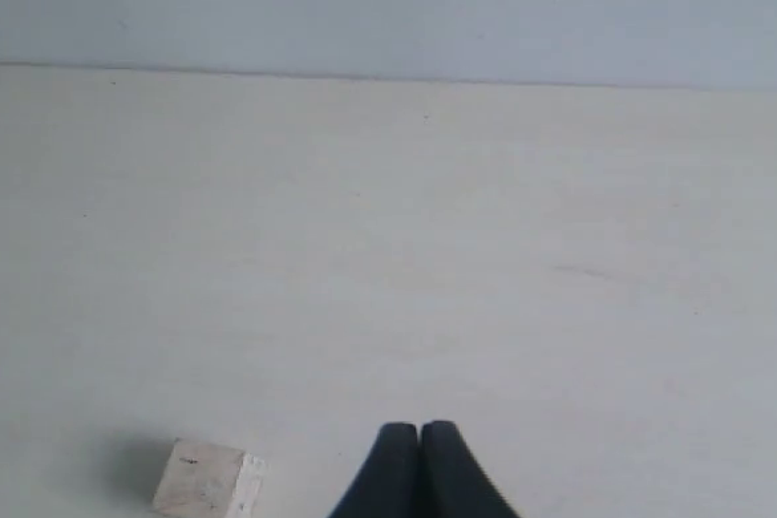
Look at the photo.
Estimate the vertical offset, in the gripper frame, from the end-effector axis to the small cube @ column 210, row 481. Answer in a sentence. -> The TCP, moving up or down in the end effector's frame to center on the small cube @ column 210, row 481, needs to go 0.136 metres down.
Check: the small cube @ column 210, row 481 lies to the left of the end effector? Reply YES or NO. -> YES
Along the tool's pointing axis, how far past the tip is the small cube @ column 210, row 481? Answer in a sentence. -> Only counting the approach direction, the small cube @ column 210, row 481 is forward of the fingertip plane by 0.181 metres.
